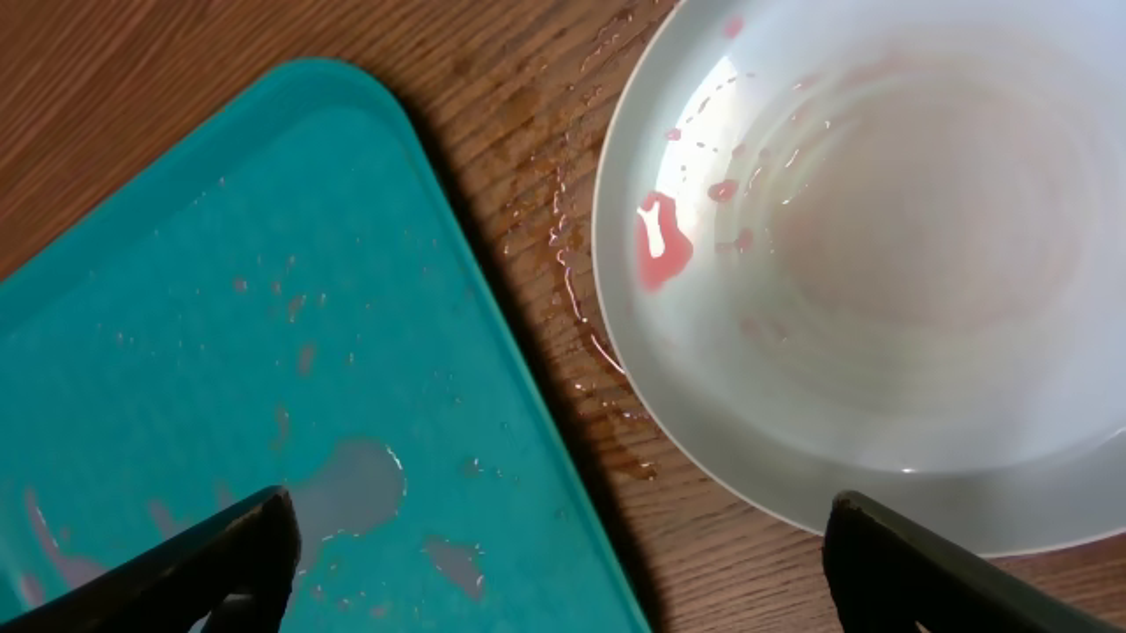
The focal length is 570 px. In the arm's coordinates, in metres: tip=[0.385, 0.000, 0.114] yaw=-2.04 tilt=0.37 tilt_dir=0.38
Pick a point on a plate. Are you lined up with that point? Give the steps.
Plate: at (862, 227)
Where the gripper would land: (637, 376)
Error right in the image ≈ 0.064 m
Error up in the image ≈ 0.046 m
Image right, in the arm's axes = (cos(yaw), sin(yaw)) = (cos(-2.04), sin(-2.04)) = (-0.452, -0.892)
Image up, in the arm's axes = (-sin(yaw), cos(yaw)) = (0.892, -0.452)
Move = error right * image right + error up * image up = 0.064 * (-0.452, -0.892) + 0.046 * (0.892, -0.452) = (0.012, -0.078) m
New position = tip + move = (0.385, 0.000) + (0.012, -0.078) = (0.397, -0.078) m
Length of the move = sqrt(0.012^2 + (-0.078)^2) = 0.079 m
Lined up (within 0.02 m)? 0.079 >= 0.02, so no
